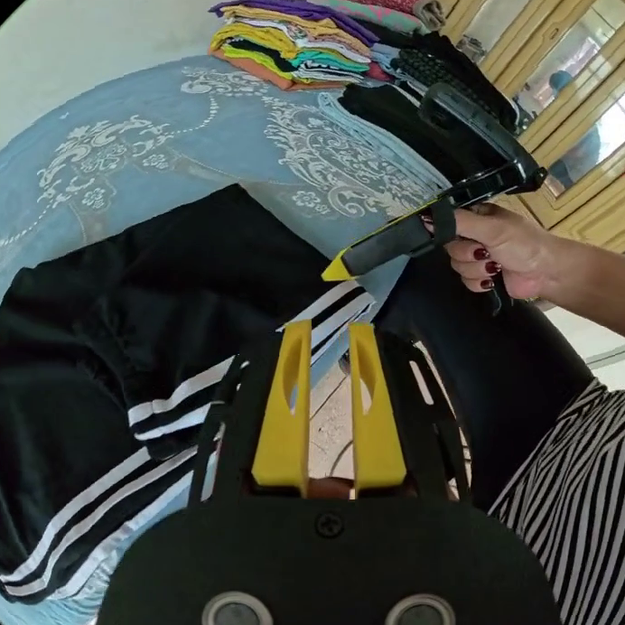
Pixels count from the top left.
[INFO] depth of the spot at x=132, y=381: 21.5cm
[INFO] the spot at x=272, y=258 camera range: 32.6cm
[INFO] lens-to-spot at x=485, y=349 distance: 32.8cm
